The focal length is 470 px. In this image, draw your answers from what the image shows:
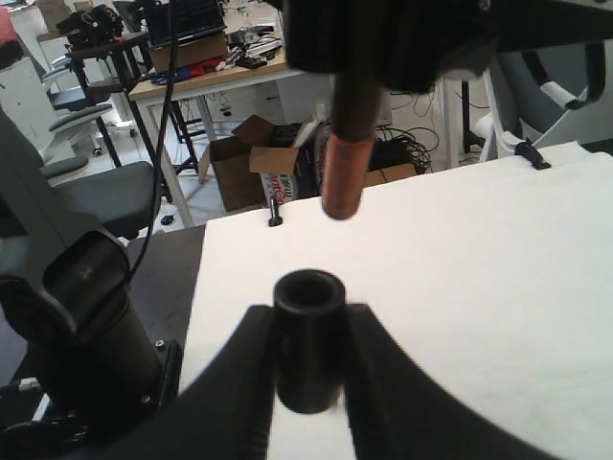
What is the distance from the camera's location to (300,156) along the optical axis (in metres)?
2.016

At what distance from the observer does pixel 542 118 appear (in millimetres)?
1045

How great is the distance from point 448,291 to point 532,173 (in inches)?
11.28

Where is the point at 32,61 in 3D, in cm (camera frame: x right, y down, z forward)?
(-187.8, -99.8, 322.5)

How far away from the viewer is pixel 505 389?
0.392 meters

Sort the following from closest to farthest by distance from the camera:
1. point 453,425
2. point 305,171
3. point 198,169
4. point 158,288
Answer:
point 453,425 < point 158,288 < point 305,171 < point 198,169

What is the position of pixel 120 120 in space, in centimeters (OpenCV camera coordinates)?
(-143.4, -67.3, 360.8)

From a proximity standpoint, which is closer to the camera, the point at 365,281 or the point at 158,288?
the point at 365,281

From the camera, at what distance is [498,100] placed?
3.803 ft

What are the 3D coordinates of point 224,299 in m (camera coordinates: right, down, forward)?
(-0.102, 0.111, 0.573)

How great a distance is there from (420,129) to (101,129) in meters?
1.871

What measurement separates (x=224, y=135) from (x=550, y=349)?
3.021m

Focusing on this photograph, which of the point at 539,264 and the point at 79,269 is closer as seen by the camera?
the point at 79,269

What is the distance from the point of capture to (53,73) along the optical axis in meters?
3.297

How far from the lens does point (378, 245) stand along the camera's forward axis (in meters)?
0.609

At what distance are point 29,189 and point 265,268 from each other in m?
0.312

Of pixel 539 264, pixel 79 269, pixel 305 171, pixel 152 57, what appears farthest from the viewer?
pixel 305 171

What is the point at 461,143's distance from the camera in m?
2.484

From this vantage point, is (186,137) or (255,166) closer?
(255,166)

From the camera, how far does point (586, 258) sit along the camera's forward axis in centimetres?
51.1

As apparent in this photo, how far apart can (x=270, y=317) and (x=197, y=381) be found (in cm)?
2.8

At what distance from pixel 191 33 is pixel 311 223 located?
4.705ft

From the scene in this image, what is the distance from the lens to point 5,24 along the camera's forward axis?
9.523ft
